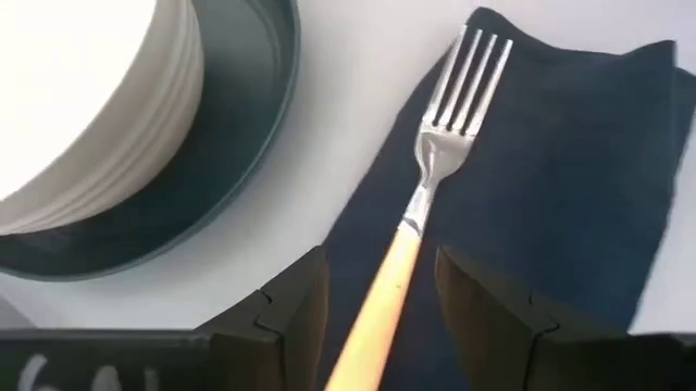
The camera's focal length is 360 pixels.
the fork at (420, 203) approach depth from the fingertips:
42 millimeters
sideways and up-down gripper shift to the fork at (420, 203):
19 millimeters to the right / 1 millimeter up
